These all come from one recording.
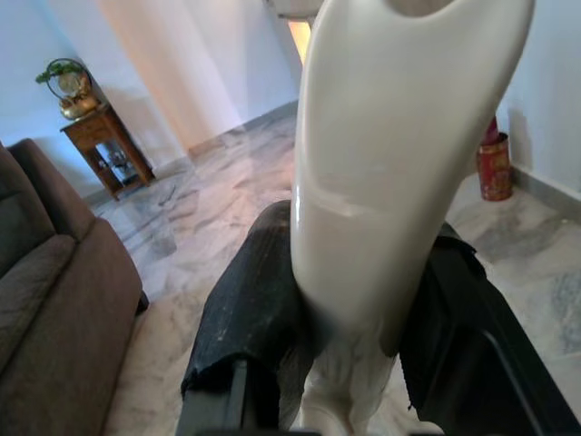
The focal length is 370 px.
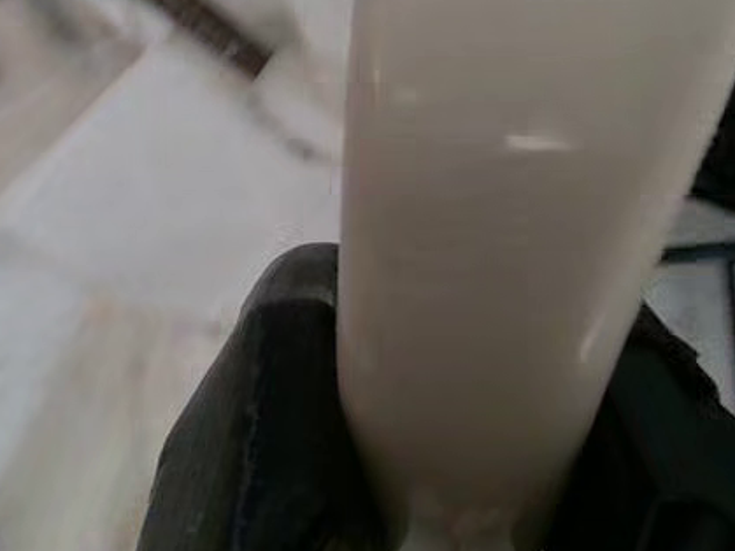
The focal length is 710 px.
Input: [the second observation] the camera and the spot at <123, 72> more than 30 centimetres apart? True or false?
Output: true
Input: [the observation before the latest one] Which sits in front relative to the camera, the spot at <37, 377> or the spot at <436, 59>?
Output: The closer one is the spot at <436, 59>.
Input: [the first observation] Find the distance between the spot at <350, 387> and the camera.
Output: I'd say 7.8 centimetres.
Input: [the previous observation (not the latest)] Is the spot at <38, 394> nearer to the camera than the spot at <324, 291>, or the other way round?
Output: The spot at <324, 291>, I think.
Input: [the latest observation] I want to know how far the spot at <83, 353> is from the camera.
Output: Maybe 64.8 centimetres.
